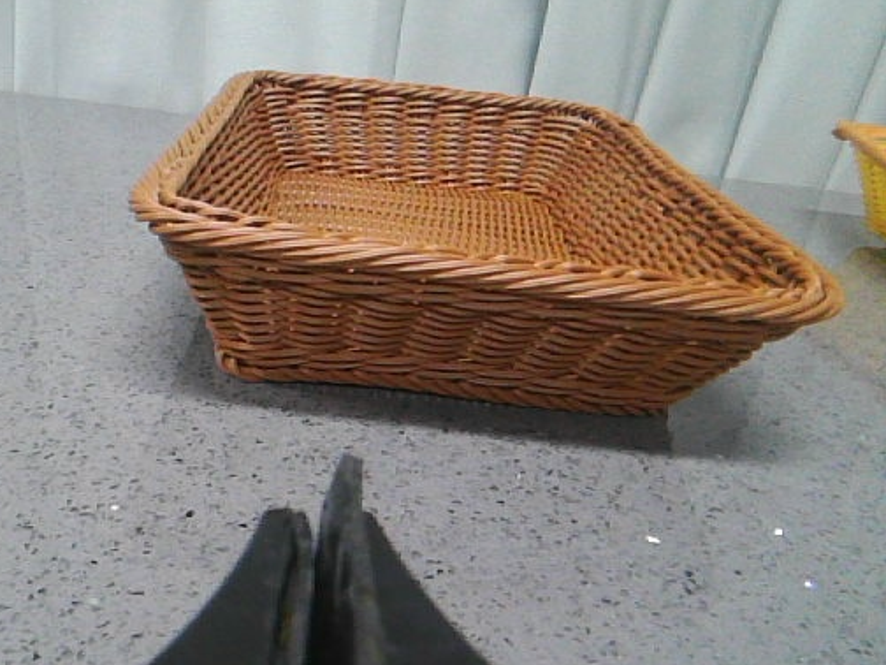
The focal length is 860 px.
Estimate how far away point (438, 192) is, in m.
0.552
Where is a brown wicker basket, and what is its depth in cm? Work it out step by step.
Position in the image: (466, 292)
Edge pixels: (134, 213), (832, 278)
Span in pixels = sqrt((832 - 134)^2 + (278 - 213)^2) = 701 px
True span ≈ 23.3 cm
Depth = focal length * true span / span in pixels = 860 * 23.3 / 701 = 28.6 cm
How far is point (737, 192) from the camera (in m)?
0.723
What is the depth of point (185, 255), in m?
0.277
